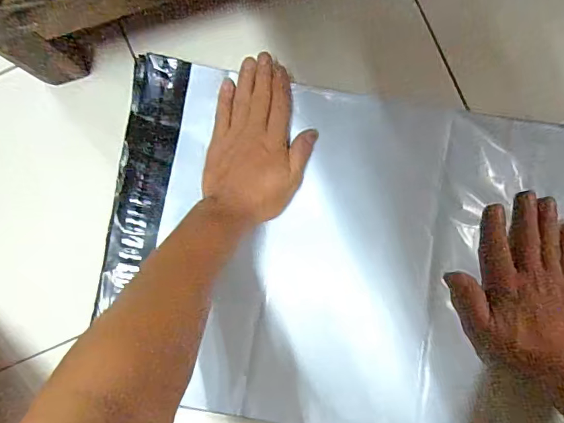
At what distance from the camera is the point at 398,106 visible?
436 millimetres

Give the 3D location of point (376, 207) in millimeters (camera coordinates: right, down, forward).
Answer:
(96, -4, 441)

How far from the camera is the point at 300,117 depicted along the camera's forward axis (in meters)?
0.46

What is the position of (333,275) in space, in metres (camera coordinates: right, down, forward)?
(0.052, 0.065, 0.443)

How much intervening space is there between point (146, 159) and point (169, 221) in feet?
0.22

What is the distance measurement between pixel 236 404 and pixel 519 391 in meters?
0.27

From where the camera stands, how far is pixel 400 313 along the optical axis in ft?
1.42

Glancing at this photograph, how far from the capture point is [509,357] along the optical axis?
40.7 centimetres

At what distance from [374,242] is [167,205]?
21.4 cm

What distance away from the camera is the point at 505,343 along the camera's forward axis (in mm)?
408

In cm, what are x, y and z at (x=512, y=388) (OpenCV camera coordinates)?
(22.0, 16.9, 40.8)

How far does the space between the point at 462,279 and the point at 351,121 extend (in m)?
0.19

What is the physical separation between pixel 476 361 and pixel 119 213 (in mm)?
381

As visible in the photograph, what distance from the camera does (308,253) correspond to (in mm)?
442

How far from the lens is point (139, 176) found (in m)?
0.44

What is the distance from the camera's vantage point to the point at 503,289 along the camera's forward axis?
417 mm

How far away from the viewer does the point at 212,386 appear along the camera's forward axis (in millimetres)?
422

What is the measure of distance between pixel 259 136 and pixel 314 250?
0.421 ft
